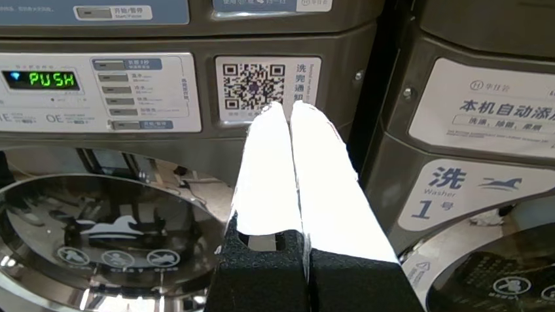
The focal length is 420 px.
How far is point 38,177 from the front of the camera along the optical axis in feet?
1.76

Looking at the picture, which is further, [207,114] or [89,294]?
[89,294]

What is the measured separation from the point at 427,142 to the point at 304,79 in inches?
6.06

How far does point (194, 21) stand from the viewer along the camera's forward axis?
353mm

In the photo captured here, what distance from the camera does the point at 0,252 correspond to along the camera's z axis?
67.5 centimetres

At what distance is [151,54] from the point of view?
0.38m

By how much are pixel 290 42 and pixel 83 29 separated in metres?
0.18

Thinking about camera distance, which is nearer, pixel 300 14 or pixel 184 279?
pixel 300 14

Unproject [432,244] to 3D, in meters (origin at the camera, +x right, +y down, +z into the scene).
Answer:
(0.217, 0.123, 0.622)

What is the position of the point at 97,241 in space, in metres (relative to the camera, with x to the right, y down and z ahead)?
(-0.284, 0.135, 0.666)

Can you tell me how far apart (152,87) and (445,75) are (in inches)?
10.89

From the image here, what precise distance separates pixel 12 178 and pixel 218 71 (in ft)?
1.10

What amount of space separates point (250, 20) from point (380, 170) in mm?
262

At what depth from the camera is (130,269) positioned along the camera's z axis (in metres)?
0.73

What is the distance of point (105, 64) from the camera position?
38.1 centimetres

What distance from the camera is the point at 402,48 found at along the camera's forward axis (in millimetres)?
418

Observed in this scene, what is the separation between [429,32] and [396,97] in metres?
0.08

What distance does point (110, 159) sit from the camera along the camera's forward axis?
50.8 centimetres

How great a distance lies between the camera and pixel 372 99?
19.63 inches

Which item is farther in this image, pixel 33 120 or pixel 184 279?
pixel 184 279

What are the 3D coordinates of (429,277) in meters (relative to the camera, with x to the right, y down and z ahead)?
(0.234, 0.187, 0.685)
